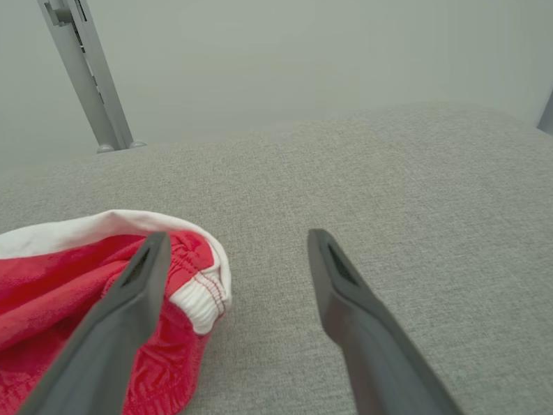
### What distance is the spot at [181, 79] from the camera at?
61.9 cm.

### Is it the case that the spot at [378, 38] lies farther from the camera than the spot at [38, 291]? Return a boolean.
True

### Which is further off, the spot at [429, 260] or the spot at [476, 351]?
The spot at [429, 260].

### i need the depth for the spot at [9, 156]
63.8 cm.

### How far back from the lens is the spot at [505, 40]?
71.1 cm.

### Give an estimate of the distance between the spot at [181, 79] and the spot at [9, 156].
39.9 cm.

